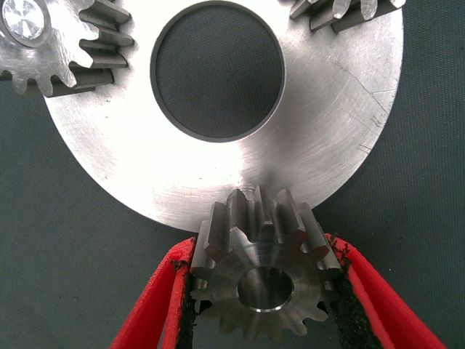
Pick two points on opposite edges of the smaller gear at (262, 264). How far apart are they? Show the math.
True size ≈ 4.0 cm
Edges: (195, 253), (335, 277)
Size in the image = √((335 − 195)² + (277 − 253)²) = 142 px
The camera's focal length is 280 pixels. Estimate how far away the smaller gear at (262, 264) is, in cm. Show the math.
Depth = focal length × true size ÷ size in the image = 280 × 4.0 ÷ 142 = 7.9 cm
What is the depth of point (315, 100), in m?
0.11
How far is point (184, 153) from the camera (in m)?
0.12
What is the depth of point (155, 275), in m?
0.07
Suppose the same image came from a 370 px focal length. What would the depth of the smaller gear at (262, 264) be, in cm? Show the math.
Depth = focal length × true size ÷ size in the image = 370 × 4.0 ÷ 142 = 10.4 cm
